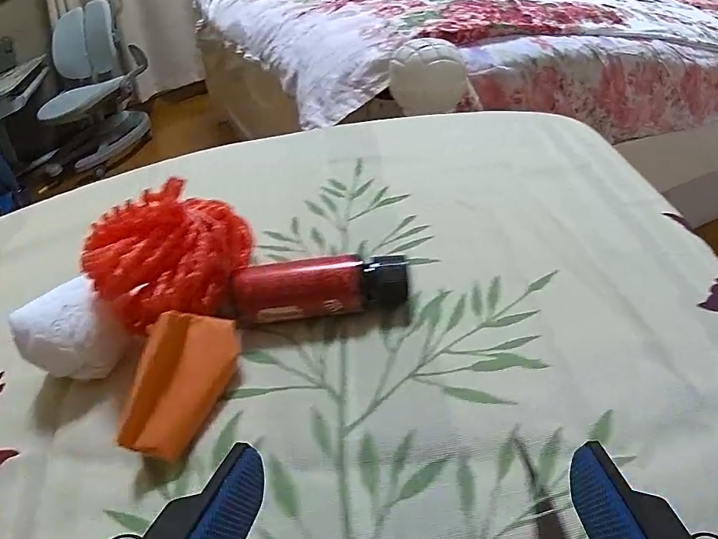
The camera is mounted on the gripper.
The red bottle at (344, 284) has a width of 0.9 in.
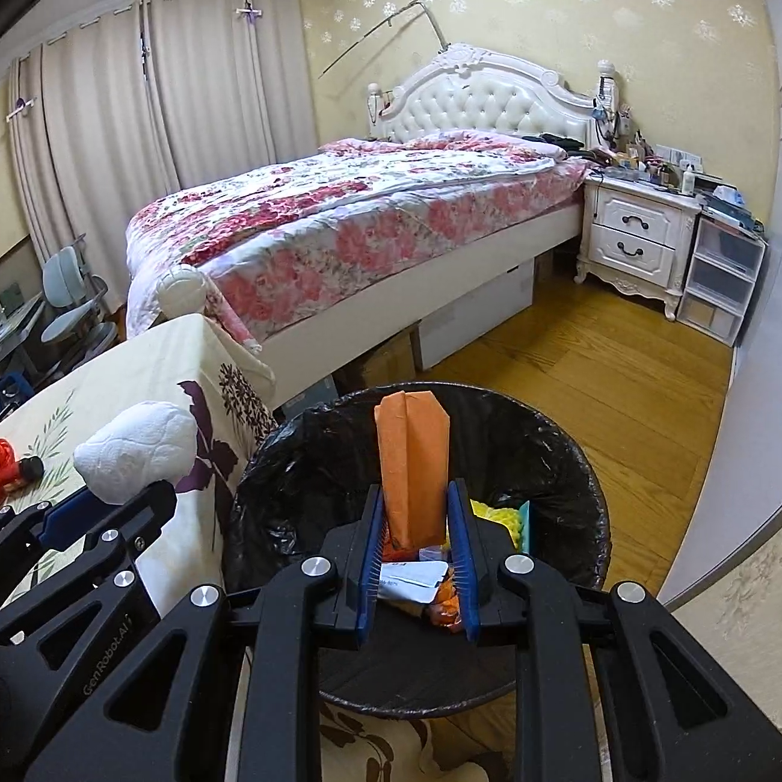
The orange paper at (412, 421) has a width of 0.8 in.
